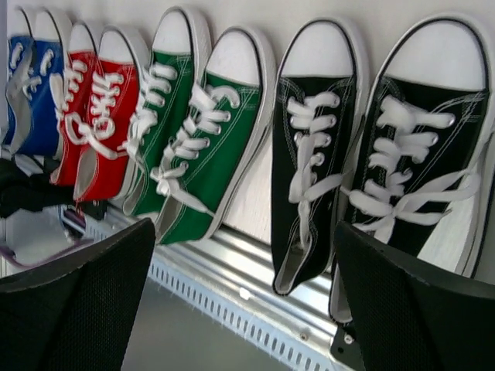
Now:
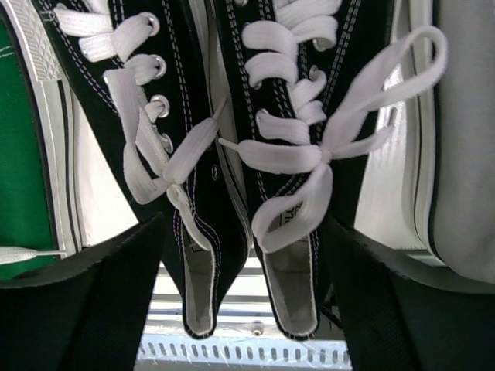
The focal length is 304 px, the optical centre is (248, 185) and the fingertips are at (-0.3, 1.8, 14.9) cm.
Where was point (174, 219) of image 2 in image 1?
[295, 221]
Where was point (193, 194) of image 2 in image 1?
[314, 209]
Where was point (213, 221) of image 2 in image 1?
[318, 229]
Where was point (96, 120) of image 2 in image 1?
[277, 153]
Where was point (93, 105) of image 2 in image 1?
[280, 146]
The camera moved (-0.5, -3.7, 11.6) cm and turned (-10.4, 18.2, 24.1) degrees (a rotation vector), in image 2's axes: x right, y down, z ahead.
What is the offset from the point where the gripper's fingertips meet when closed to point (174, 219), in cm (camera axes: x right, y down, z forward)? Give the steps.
Match in image 1: (295, 221)
Lens distortion: small
Corrected for the turn = (295, 221) rotated by (10.4, -18.2, -24.1) degrees = (199, 165)
Shift in y = 165 - 219 = -54 px
Pixels from centre = 165 - 185 = -20 px
Depth = (focal length * move down - pixels from centre * move ahead) / shift = (304 * (-3.7) - (-20) * 11.6) / (-54) = (-1124.8 - (-232)) / (-54) = -892.8 / (-54) = 16.5 cm
Right of the camera = (x - centre x) * depth / focal length = (174 - 248) * 16.5 / 304 = -4.0 cm
Down from the camera = (y - centre y) * depth / focal length = (219 - 185) * 16.5 / 304 = 1.8 cm
From the fingertips = (right, down, depth) - fingertips = (-4.0, 1.8, 16.5) - (-0.3, 1.8, 14.9) = (-3.7, 0.0, 1.6) cm
Between the fingers? maybe
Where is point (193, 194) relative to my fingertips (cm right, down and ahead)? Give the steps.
Match in image 1: (314, 209)
Lens distortion: small
Corrected for the turn = (314, 209) rotated by (10.4, -18.2, -24.1) degrees = (211, 146)
Shift in y = 146 - 194 = -48 px
Pixels from centre = 146 - 185 = -39 px
Depth = (focal length * move down - pixels from centre * move ahead) / shift = (304 * (-3.7) - (-39) * 11.6) / (-48) = (-1124.8 - (-452.4)) / (-48) = -672.4 / (-48) = 14.0 cm
Right of the camera = (x - centre x) * depth / focal length = (193 - 248) * 14.0 / 304 = -2.5 cm
Down from the camera = (y - centre y) * depth / focal length = (194 - 185) * 14.0 / 304 = 0.4 cm
From the fingertips = (right, down, depth) - fingertips = (-2.5, 0.4, 14.0) - (-0.3, 1.8, 14.9) = (-2.2, -1.4, -0.9) cm
Between the fingers? maybe
